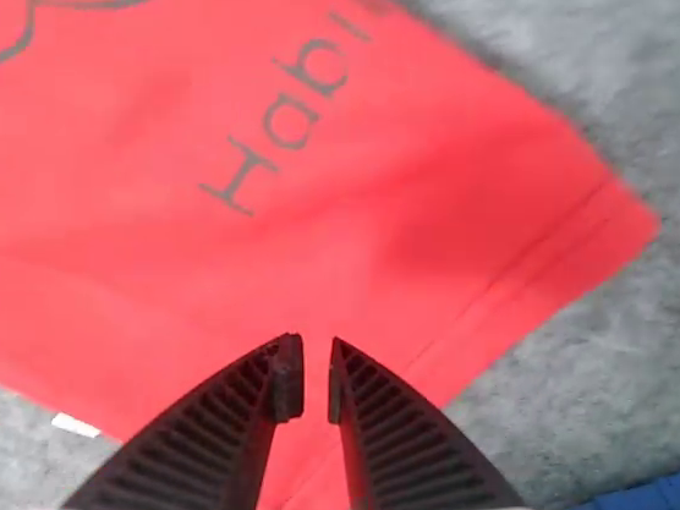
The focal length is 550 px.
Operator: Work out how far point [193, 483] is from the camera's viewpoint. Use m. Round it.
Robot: 0.08
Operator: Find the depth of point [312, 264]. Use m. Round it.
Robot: 0.16
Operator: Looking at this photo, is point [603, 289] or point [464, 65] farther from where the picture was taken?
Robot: point [603, 289]
